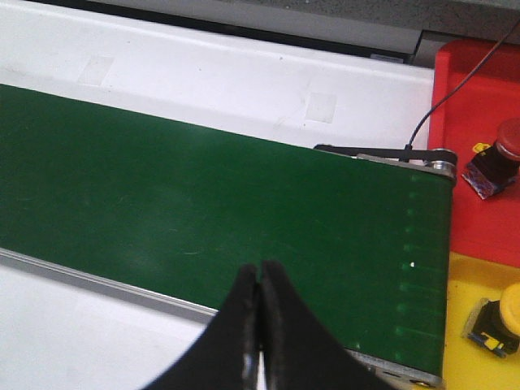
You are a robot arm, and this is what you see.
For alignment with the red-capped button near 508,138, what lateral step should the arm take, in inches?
8 in right, roughly.

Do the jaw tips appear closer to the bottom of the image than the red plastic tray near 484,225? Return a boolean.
True.

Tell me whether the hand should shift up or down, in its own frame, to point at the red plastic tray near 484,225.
Move the gripper down.

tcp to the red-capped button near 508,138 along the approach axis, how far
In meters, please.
Approx. 0.22 m.

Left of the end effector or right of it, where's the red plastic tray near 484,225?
Easy: right.

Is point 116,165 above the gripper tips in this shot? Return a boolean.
True.

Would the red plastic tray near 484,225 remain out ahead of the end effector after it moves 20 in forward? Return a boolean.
False

